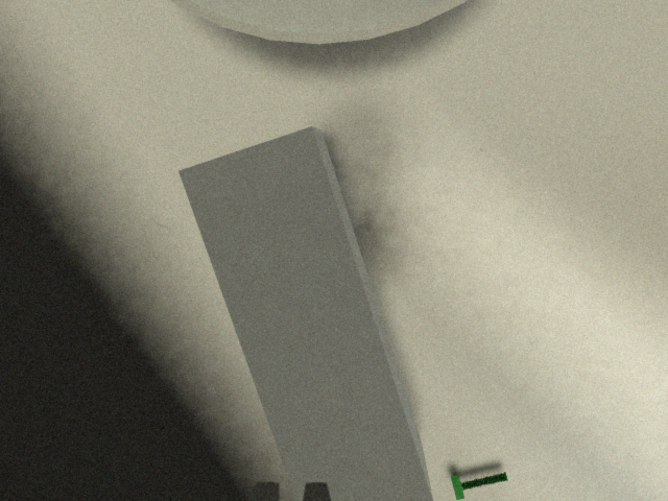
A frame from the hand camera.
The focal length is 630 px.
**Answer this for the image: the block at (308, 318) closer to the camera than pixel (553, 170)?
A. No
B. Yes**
B.

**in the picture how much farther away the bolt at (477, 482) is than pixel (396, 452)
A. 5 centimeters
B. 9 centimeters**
A.

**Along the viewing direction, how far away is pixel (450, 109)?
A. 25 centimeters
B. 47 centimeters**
A.

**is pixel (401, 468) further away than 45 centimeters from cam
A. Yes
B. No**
B.

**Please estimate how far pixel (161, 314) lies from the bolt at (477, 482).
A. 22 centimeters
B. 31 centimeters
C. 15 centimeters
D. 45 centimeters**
C.

